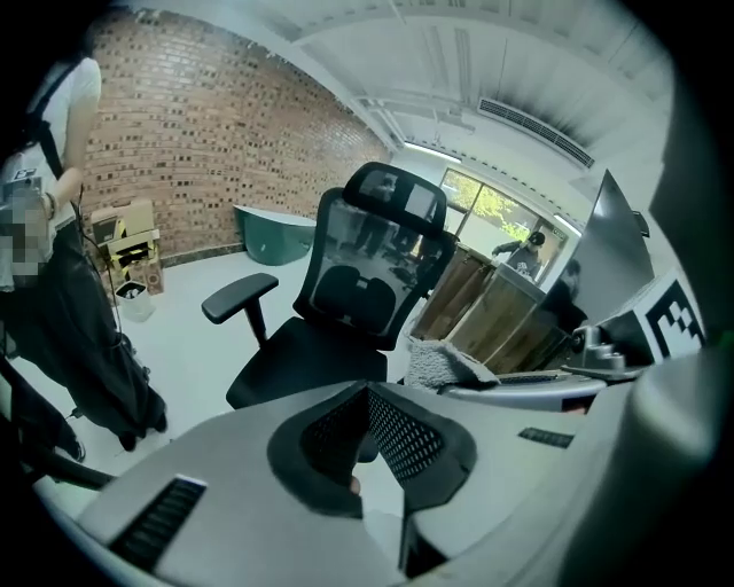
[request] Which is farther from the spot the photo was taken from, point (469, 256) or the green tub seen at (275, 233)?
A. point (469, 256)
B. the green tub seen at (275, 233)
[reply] B
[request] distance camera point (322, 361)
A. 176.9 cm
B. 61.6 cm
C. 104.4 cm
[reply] B
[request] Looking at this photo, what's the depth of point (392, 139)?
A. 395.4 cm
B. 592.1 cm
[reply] A
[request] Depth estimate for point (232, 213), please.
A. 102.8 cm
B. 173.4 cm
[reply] B
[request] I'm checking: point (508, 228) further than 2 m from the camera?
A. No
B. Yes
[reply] B
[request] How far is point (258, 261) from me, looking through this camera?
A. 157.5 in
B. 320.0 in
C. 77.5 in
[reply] C
